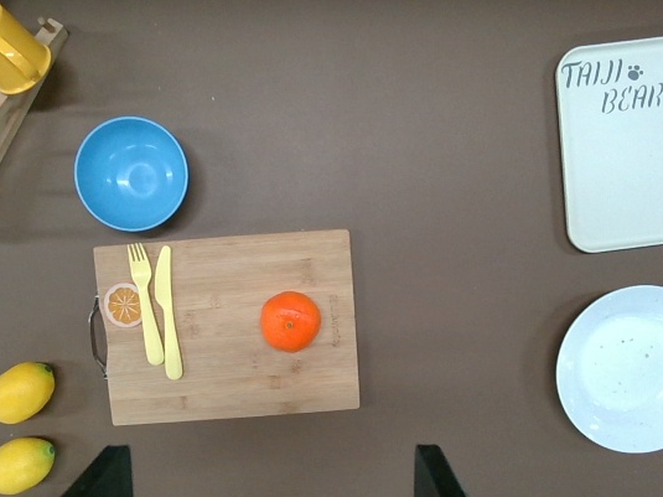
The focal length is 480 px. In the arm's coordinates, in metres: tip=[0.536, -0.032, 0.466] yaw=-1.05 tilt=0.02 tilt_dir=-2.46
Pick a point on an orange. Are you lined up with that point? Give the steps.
Orange: pixel (291, 315)
Going straight down, the gripper lands at: (296, 282)
Gap right in the picture: about -0.005 m
Gap up in the picture: about -0.032 m
Picture right, in the arm's axes = (cos(yaw), sin(yaw)) = (cos(-1.05), sin(-1.05)) = (0.498, -0.867)
Picture up, in the arm's axes = (-sin(yaw), cos(yaw)) = (0.867, 0.498)
Move = gap right * picture right + gap up * picture up = -0.005 * (0.498, -0.867) + (-0.032) * (0.867, 0.498) = (-0.030, -0.012) m
New position = tip + move = (0.536, -0.032) + (-0.030, -0.012) = (0.506, -0.044) m
Length of the move = sqrt((-0.030)^2 + (-0.012)^2) = 0.032 m
Lined up (within 0.02 m)? 0.032 >= 0.02, so no
